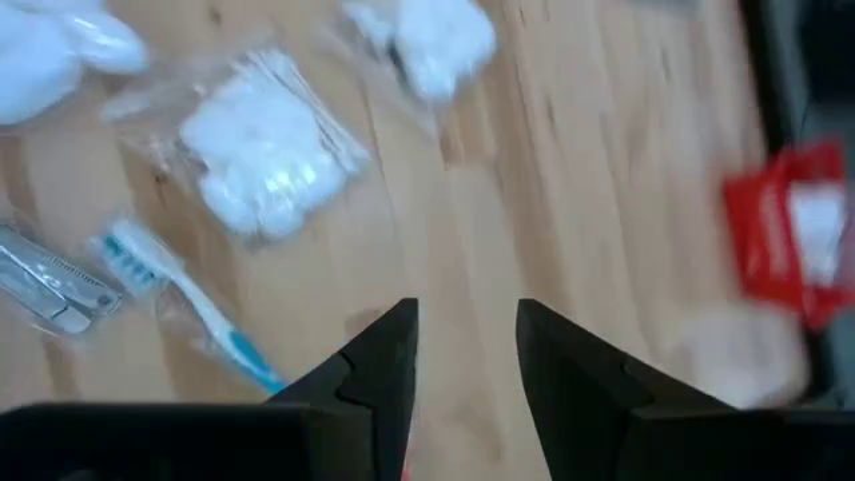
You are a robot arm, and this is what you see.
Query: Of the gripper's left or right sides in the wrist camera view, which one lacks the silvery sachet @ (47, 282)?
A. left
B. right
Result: B
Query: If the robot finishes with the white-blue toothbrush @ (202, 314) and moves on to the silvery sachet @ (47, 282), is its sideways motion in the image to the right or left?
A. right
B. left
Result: B
